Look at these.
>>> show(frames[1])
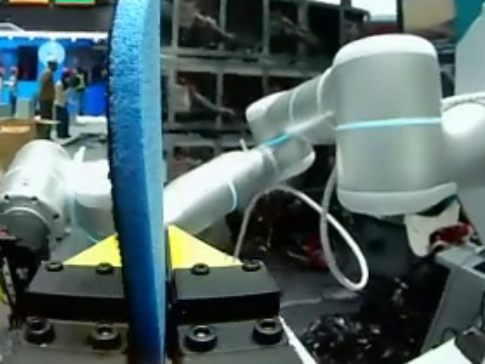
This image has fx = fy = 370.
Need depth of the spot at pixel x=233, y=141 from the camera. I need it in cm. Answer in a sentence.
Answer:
It's roughly 241 centimeters from the lens.
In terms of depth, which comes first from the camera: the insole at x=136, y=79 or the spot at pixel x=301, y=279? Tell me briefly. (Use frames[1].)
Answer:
The insole at x=136, y=79, by the look of it.
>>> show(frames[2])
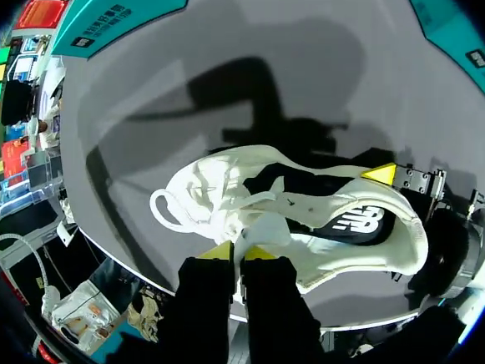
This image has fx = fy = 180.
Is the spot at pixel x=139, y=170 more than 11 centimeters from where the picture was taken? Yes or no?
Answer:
Yes
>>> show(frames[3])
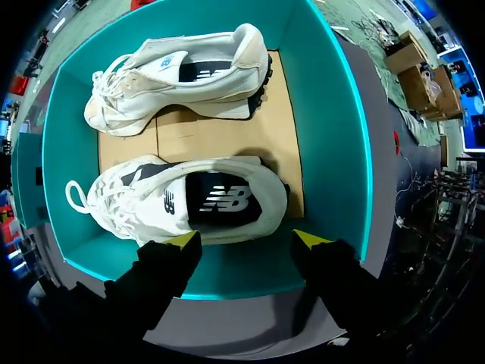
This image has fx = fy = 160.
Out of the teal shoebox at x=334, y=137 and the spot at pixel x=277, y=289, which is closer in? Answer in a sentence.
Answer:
The spot at pixel x=277, y=289 is closer.
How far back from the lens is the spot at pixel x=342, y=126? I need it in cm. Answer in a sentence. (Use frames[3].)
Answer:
Its depth is about 12 centimeters.
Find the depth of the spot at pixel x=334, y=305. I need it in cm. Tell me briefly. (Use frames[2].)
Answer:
25 centimeters from the camera.
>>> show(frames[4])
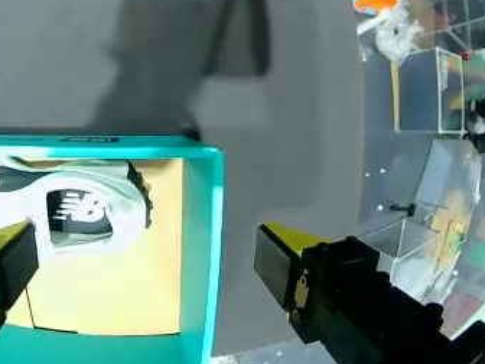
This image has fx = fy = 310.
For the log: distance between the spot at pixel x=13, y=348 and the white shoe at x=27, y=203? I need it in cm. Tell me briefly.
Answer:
Close to 25 centimeters.
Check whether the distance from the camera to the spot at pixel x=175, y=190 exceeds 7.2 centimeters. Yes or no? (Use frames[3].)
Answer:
Yes
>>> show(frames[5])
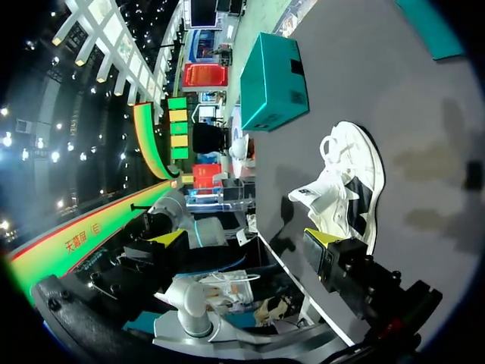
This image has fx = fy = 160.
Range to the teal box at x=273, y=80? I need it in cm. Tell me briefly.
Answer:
Maybe 40 centimeters.
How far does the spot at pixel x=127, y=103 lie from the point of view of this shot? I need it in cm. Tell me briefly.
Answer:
Looks like 524 centimeters.
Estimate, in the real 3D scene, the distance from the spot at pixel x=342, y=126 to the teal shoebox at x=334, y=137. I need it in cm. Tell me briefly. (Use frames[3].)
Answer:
Roughly 2 centimeters in a straight line.
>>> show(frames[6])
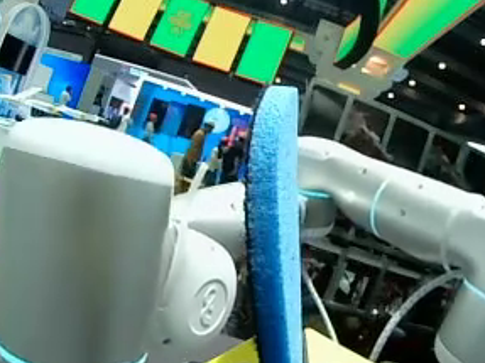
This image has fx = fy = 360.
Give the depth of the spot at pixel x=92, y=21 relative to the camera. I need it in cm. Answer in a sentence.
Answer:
The camera is 605 centimeters from the spot at pixel x=92, y=21.
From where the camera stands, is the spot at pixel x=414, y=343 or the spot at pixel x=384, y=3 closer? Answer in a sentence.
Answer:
The spot at pixel x=414, y=343 is closest.
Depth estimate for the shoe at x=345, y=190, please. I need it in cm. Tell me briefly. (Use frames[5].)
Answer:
Around 22 centimeters.
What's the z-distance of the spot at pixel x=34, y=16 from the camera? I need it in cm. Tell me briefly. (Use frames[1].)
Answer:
Looks like 528 centimeters.
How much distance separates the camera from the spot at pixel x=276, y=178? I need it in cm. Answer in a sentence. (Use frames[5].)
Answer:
That's 72 centimeters.
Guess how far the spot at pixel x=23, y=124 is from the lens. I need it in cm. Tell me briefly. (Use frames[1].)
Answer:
290 centimeters or so.
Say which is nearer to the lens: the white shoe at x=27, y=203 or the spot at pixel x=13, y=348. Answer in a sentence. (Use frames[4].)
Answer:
That's the white shoe at x=27, y=203.
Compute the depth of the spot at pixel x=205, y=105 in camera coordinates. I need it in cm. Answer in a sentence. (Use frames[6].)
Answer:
The depth is 656 centimeters.
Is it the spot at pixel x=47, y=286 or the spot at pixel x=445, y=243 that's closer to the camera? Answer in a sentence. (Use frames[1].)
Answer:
It looks like the spot at pixel x=47, y=286 is nearer.
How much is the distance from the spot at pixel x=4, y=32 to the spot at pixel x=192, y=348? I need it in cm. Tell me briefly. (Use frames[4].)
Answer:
Around 44 centimeters.
